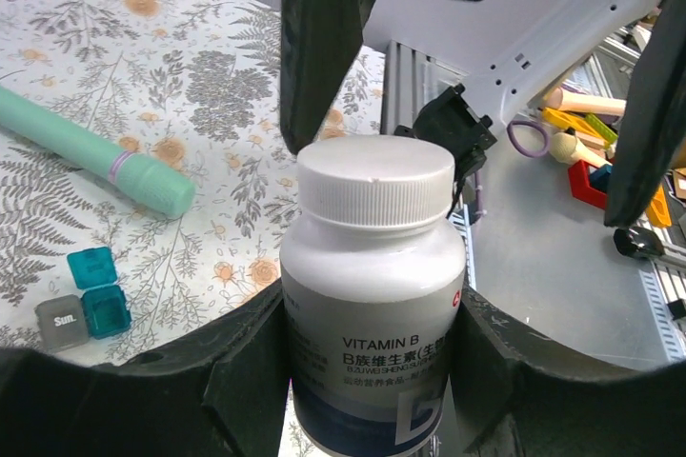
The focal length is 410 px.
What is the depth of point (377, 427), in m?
0.109
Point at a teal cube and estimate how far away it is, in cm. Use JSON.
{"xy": [99, 290], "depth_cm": 32.8}
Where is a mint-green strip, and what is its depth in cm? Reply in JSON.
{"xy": [75, 147], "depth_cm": 37.5}
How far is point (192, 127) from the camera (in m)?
0.471
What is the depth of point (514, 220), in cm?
61.4
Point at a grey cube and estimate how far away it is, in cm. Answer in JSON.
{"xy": [60, 323], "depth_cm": 30.9}
